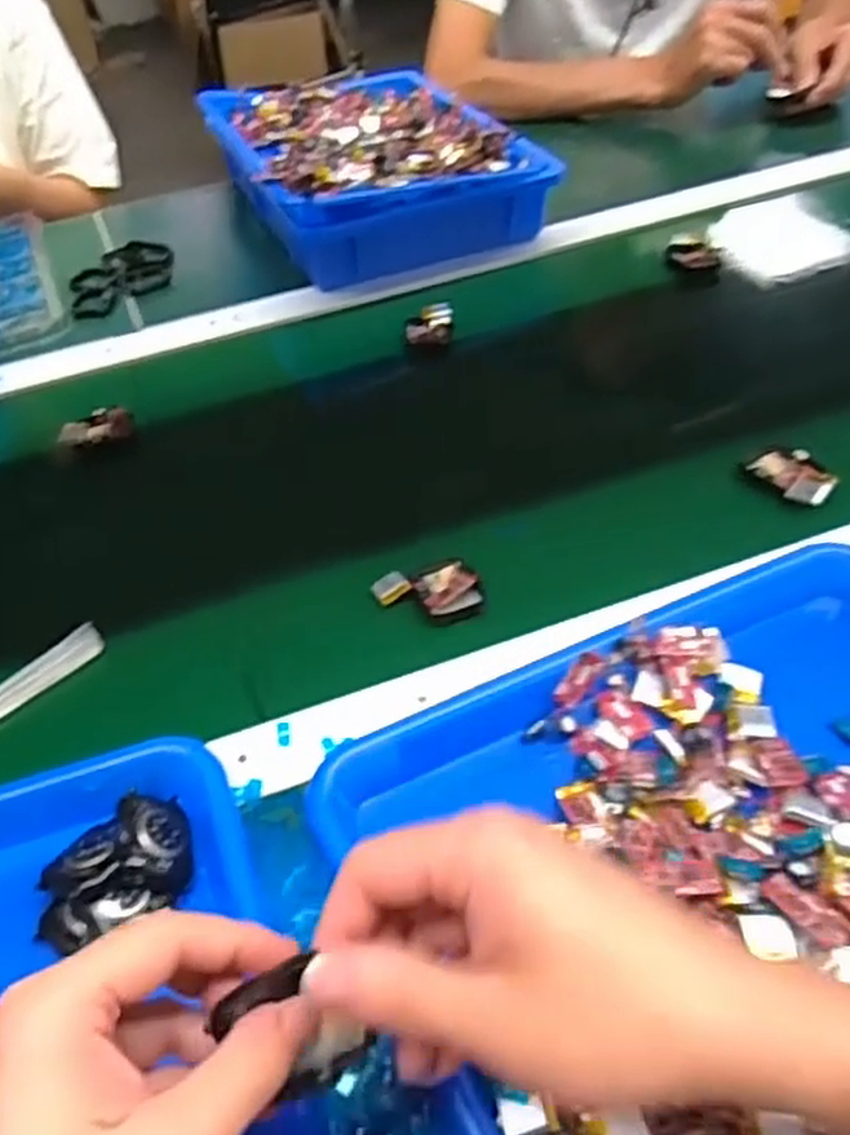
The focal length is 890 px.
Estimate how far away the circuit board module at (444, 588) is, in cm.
51.6
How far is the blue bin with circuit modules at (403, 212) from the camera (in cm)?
85.5
